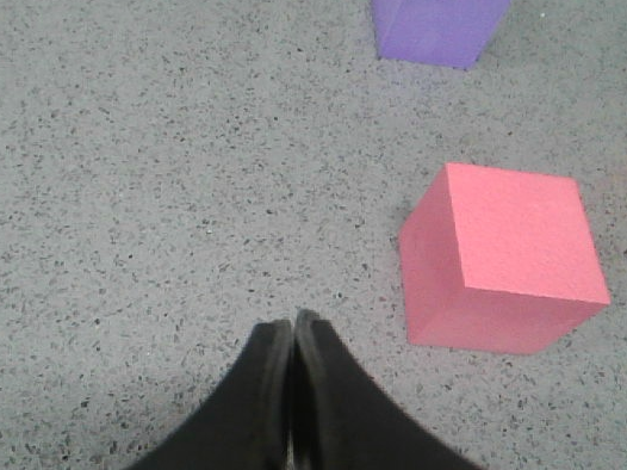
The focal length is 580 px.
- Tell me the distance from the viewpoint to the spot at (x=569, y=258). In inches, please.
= 9.2
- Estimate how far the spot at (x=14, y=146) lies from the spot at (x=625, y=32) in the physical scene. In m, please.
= 0.413
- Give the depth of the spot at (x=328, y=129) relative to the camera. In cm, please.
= 32.2
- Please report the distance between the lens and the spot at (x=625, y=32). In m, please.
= 0.433
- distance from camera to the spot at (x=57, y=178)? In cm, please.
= 26.9
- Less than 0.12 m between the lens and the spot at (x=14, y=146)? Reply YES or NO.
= NO
